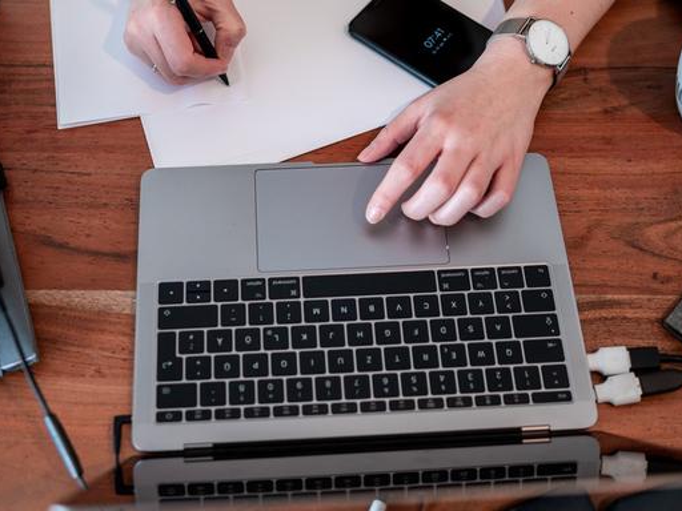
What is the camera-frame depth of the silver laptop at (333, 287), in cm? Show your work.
Edge pixels: (135, 314), (574, 290)
True span across the line of sight ~ 35.3 cm
Apparent span = sqrt((574 - 135)**2 + (314 - 290)**2) = 440 px
Focal length ~ 790 px
Depth = focal length * true span / apparent span = 790 * 35.3 / 440 = 63.4 cm
